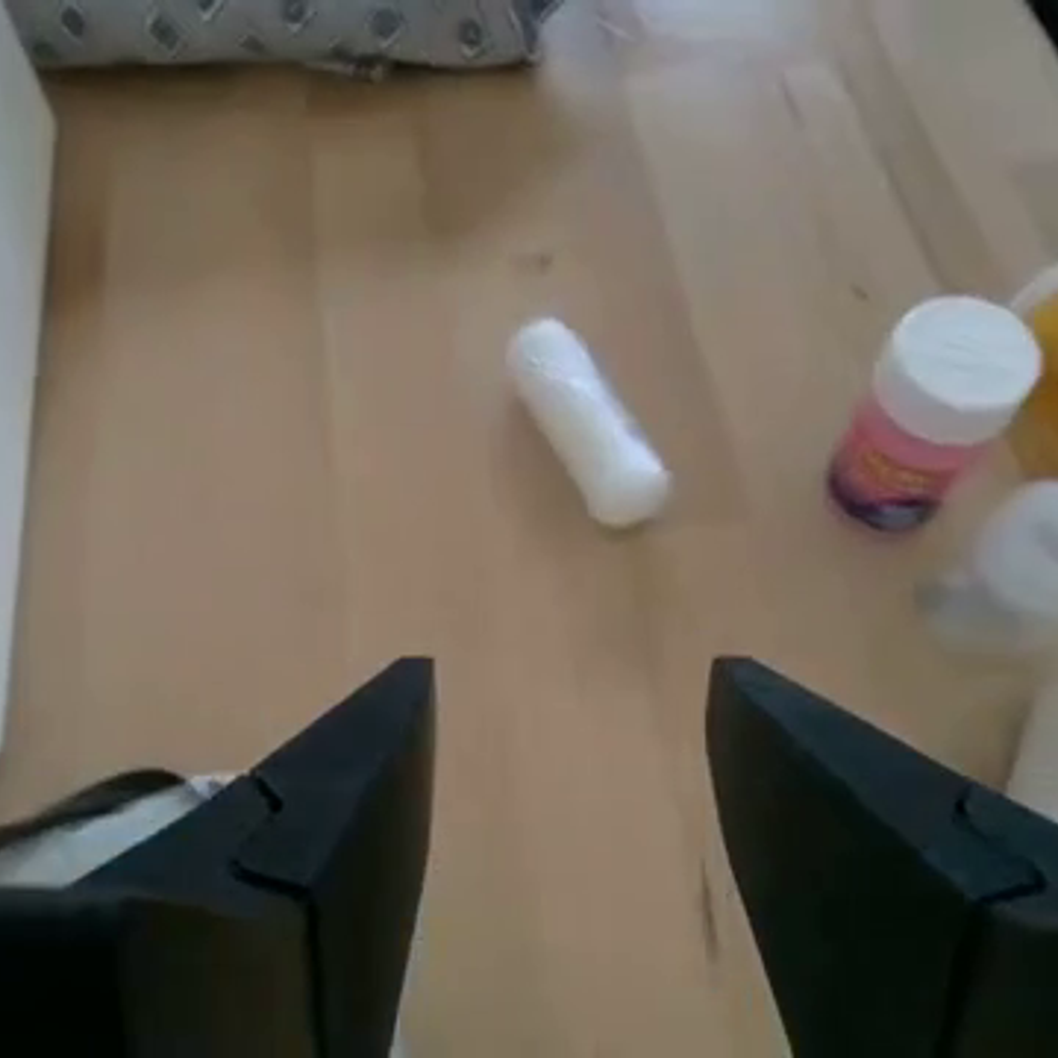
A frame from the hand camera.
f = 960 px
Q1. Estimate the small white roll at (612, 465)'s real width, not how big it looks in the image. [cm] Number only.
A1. 2.7

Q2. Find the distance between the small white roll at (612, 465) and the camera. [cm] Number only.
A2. 31.6

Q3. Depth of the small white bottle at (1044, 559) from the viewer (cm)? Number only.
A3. 25.2

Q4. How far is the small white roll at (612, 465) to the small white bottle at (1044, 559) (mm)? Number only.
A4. 127

